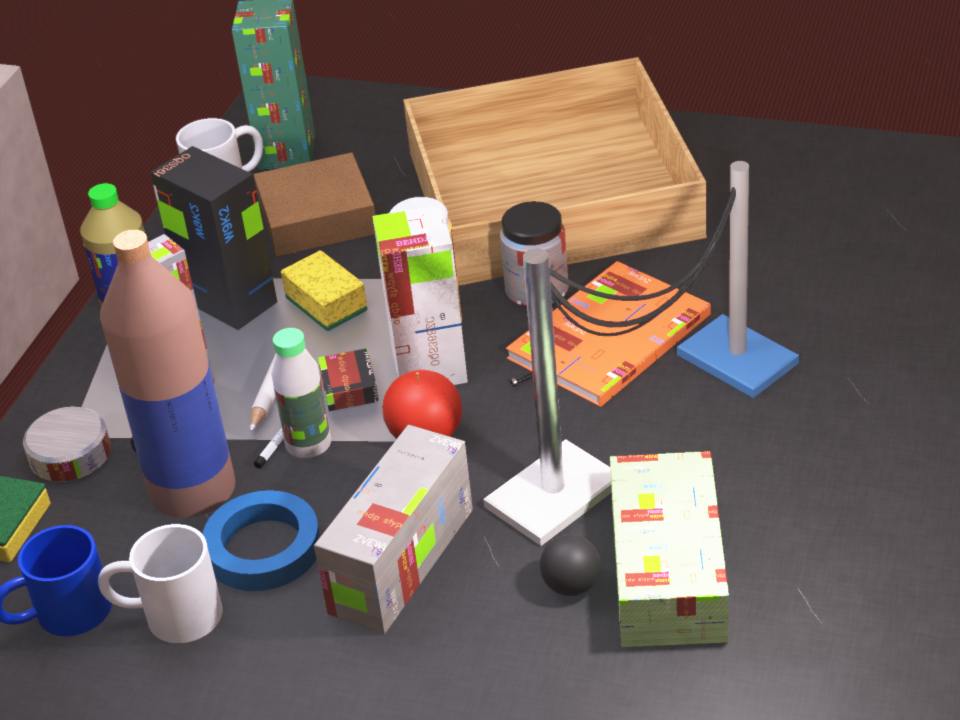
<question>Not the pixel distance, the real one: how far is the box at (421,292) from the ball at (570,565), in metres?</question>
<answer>I'd say 0.35 m.</answer>
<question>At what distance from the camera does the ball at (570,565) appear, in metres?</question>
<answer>That's 1.67 m.</answer>
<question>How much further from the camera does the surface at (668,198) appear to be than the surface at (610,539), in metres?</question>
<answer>0.31 m, approximately.</answer>
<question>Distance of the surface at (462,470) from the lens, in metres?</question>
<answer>I'd estimate 1.76 m.</answer>
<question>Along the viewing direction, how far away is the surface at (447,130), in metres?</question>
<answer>That's 2.28 m.</answer>
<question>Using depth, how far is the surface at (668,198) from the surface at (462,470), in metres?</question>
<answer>Estimated: 0.48 m.</answer>
